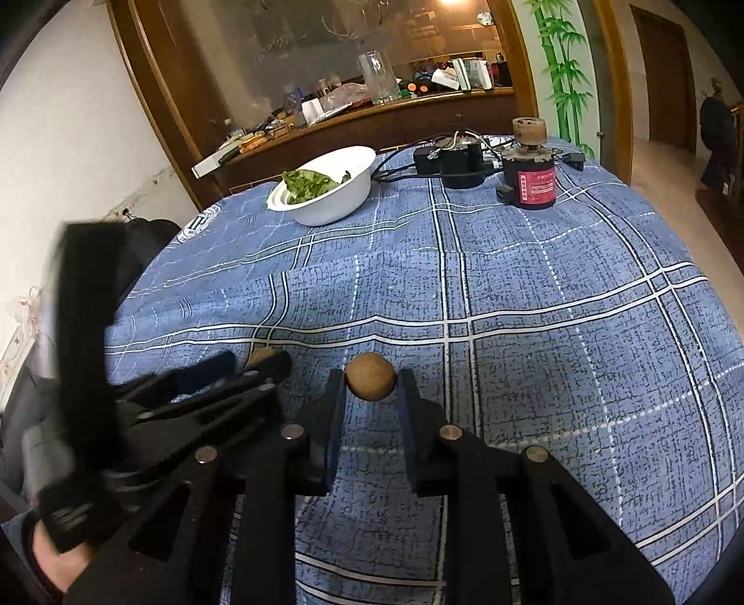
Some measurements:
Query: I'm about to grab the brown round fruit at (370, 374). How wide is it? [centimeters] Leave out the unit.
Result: 2.0
